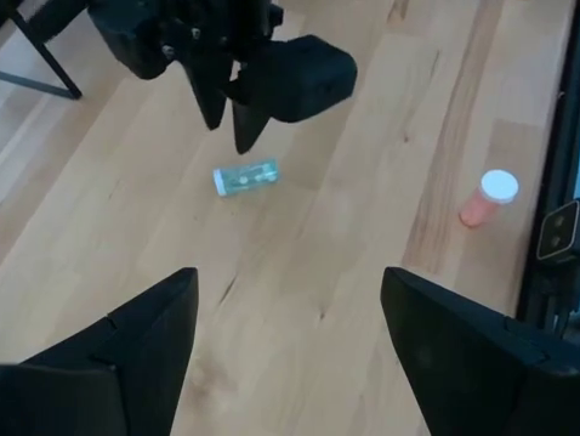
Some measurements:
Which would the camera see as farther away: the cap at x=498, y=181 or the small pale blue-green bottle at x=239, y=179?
The small pale blue-green bottle

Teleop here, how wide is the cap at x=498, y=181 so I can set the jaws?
2.8 cm

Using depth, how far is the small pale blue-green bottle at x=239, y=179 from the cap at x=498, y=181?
23.0 cm

